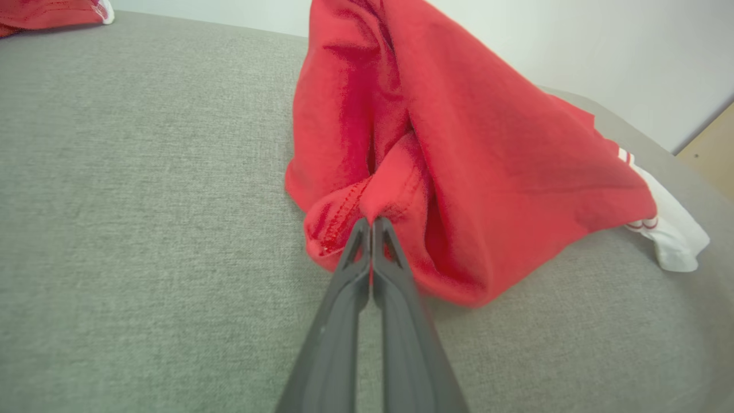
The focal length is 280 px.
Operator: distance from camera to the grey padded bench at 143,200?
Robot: I'd say 13.5 centimetres.
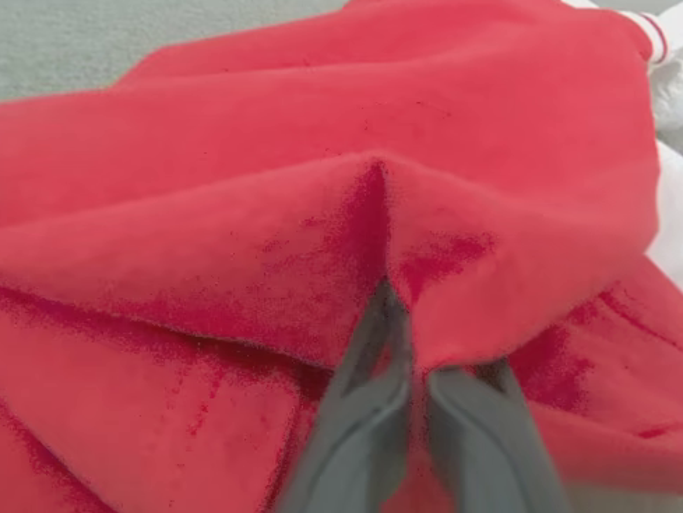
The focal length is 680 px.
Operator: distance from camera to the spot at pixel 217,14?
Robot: I'd say 27.8 centimetres.
